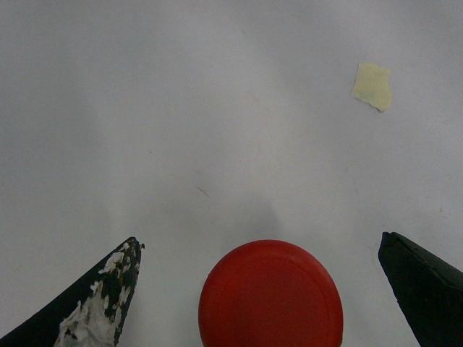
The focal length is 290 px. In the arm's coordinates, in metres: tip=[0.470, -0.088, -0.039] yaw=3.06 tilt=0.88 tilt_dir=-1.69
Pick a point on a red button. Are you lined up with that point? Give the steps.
Red button: at (270, 296)
Going straight down, the gripper lands at: (264, 246)
Gap right in the picture ≈ -0.001 m
Gap up in the picture ≈ -0.015 m
Picture right, in the arm's axes = (cos(yaw), sin(yaw)) = (cos(3.06), sin(3.06)) = (-0.997, 0.082)
Picture up, in the arm's axes = (-sin(yaw), cos(yaw)) = (-0.082, -0.997)
Move = gap right × picture right + gap up × picture up = -0.001 × (-0.997, 0.082) + (-0.015) × (-0.082, -0.997) = (0.002, 0.015) m
Target = tip + move = (0.470, -0.088) + (0.002, 0.015) = (0.472, -0.073) m
Distance to move = √(0.002² + 0.015²) = 0.015 m
Lined up (within 0.02 m)? 0.015 < 0.02, so yes
